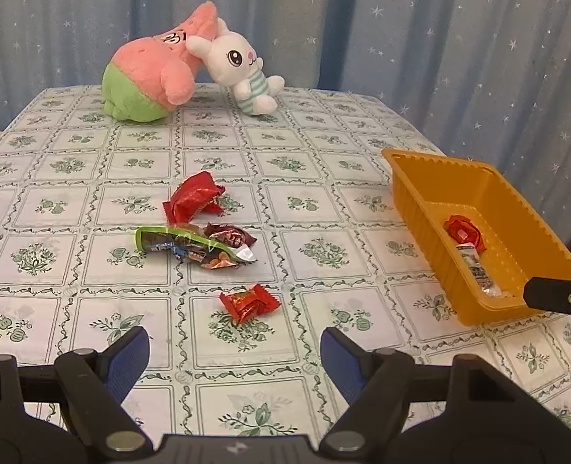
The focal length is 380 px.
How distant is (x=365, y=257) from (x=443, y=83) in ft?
2.443

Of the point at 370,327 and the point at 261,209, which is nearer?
the point at 370,327

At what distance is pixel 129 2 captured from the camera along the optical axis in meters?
0.773

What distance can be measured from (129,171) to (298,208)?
220 mm

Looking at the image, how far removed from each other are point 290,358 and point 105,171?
1.082ft

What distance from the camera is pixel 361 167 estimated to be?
1.833ft

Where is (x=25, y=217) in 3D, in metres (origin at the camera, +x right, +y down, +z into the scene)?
(-0.292, -0.018, 0.352)

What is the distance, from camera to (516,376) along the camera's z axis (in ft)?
1.008

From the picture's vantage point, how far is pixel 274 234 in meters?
0.409

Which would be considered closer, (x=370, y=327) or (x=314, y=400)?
(x=314, y=400)

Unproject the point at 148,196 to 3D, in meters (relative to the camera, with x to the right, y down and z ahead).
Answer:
(-0.160, -0.042, 0.422)

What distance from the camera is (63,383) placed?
0.072 m

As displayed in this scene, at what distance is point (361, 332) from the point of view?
1.065 ft

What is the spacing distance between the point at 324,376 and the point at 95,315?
0.644ft

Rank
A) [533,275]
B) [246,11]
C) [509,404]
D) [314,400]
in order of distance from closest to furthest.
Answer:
[509,404], [314,400], [533,275], [246,11]

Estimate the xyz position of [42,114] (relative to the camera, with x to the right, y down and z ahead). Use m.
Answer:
(-0.433, -0.220, 0.557)

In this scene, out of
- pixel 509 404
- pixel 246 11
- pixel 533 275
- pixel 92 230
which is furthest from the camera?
pixel 246 11

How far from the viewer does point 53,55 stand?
2.617 feet

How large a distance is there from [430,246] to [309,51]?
58.2 centimetres

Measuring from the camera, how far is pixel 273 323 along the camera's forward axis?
1.039 feet

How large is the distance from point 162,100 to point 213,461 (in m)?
0.559

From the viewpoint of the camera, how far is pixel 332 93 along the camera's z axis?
0.847m
